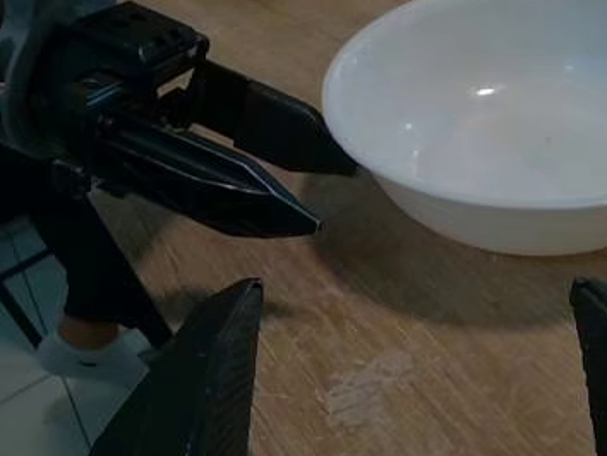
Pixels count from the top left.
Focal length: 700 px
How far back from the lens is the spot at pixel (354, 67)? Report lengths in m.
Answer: Approx. 0.256 meters.
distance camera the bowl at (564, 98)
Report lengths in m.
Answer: Approx. 0.274 meters.
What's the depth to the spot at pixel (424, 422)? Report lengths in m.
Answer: Approx. 0.187 meters.
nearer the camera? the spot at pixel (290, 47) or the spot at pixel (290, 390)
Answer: The spot at pixel (290, 390).
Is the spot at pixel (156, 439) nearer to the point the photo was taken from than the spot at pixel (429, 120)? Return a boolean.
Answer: True
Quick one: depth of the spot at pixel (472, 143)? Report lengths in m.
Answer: Approx. 0.270 meters.
